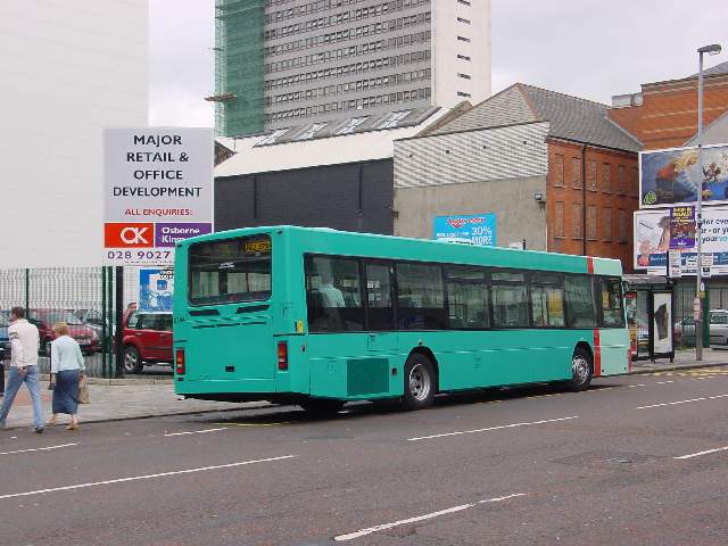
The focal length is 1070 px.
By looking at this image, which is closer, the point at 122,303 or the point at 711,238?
the point at 122,303

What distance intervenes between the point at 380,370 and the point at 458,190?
5672 centimetres

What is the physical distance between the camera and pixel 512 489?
31.1ft

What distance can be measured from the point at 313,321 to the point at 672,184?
56.0m

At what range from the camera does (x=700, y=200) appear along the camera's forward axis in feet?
120

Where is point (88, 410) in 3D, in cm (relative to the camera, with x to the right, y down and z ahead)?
(-498, 247, 1934)

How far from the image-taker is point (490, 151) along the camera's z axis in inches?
2810

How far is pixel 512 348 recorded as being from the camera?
20.8 metres

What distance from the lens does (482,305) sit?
20.2 meters

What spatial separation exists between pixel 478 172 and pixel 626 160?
1146cm

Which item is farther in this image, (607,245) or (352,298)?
(607,245)

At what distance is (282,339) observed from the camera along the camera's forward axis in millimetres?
16109

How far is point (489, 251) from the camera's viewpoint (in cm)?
2066

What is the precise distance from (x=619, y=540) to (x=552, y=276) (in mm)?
15235

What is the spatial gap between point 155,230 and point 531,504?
19278 mm

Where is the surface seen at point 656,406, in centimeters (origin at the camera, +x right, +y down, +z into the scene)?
(494, 226, 1808)

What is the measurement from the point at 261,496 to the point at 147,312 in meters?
20.2

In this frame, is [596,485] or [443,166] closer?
[596,485]

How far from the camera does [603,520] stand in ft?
26.4

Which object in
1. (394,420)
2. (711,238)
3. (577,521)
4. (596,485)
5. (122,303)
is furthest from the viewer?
(711,238)

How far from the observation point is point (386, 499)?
29.5ft

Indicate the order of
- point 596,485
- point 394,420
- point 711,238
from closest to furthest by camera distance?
point 596,485 → point 394,420 → point 711,238

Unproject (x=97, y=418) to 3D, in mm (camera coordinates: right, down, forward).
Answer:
(-4486, 2439, 18016)
